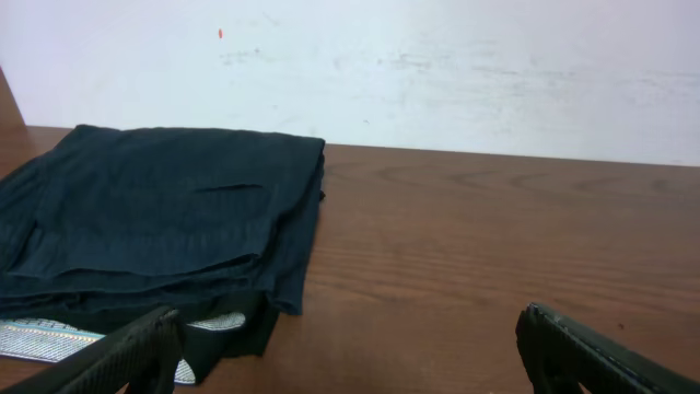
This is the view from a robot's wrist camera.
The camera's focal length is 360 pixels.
* **required lateral move for the cloth at (156, 217):** left
* **the cloth at (156, 217) distance from lens (inches):** 11.8
